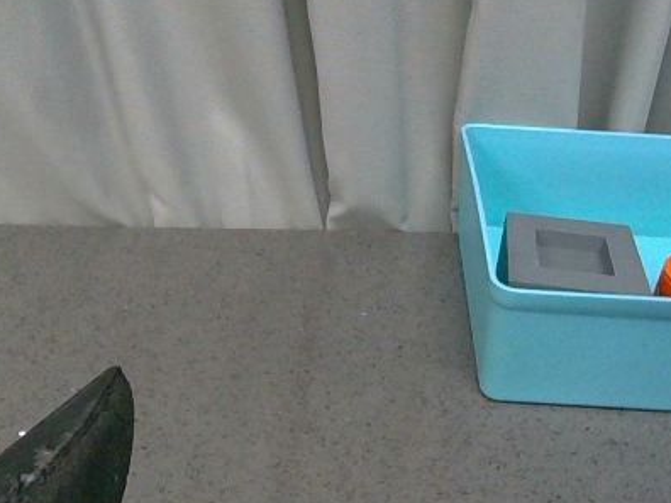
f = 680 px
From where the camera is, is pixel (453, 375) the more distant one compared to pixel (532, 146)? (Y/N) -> N
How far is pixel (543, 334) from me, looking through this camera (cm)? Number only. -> 41.1
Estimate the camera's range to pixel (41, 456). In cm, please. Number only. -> 7.7
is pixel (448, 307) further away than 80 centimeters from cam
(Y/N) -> N
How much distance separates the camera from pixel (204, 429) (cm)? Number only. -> 43.5
